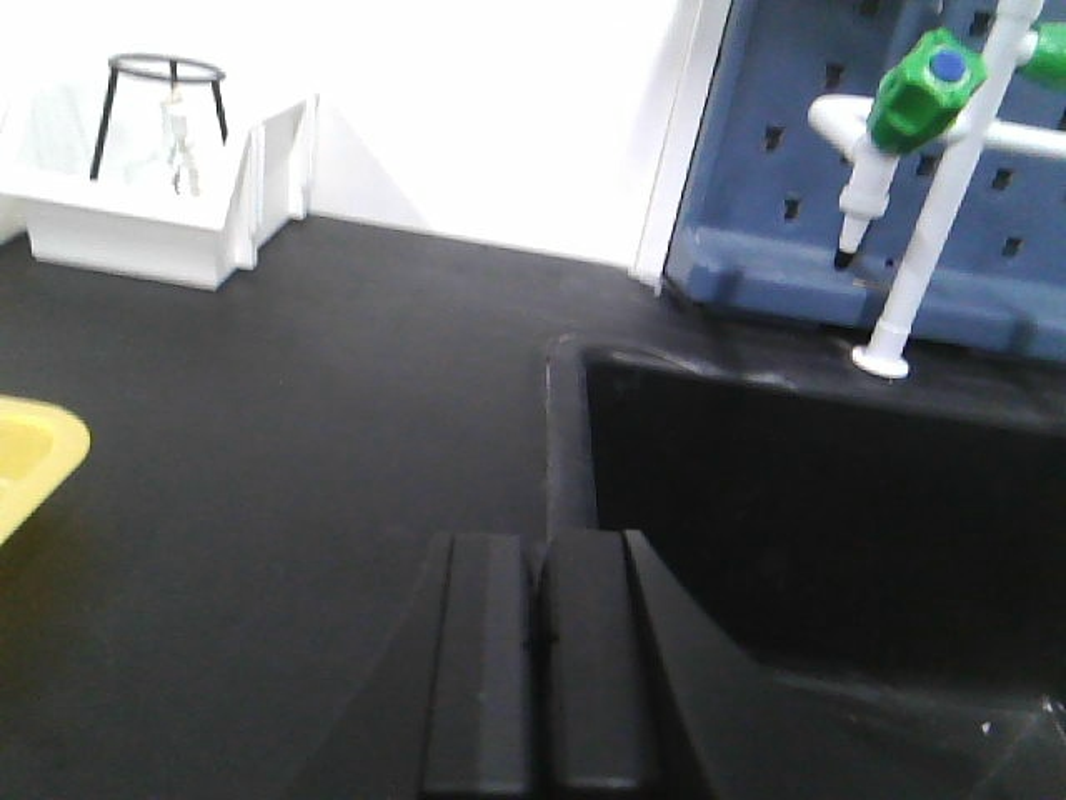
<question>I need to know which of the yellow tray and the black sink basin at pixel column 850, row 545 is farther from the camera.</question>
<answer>the black sink basin</answer>
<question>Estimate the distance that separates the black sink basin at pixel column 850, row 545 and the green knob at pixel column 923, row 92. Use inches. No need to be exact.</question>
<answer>around 16in</answer>
